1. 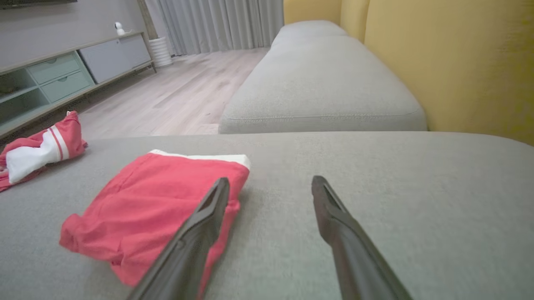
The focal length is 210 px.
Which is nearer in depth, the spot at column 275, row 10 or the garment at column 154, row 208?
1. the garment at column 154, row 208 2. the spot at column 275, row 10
1
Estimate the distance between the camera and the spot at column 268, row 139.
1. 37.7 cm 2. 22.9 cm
1
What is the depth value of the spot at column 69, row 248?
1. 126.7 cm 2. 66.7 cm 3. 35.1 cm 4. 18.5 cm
4
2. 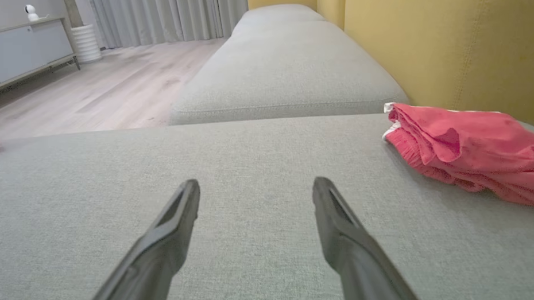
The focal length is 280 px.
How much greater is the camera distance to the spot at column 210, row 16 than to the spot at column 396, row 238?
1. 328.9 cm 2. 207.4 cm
1
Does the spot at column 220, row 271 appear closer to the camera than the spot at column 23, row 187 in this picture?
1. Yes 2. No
1
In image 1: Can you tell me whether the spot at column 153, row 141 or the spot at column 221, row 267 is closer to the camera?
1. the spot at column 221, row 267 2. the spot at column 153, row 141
1
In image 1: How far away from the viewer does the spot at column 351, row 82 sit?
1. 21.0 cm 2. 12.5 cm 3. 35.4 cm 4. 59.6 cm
4
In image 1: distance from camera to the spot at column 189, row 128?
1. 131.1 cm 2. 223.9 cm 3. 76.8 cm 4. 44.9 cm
1
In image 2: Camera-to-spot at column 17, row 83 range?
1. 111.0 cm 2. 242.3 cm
2
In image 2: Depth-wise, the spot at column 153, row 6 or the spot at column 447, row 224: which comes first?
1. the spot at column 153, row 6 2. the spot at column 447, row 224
2
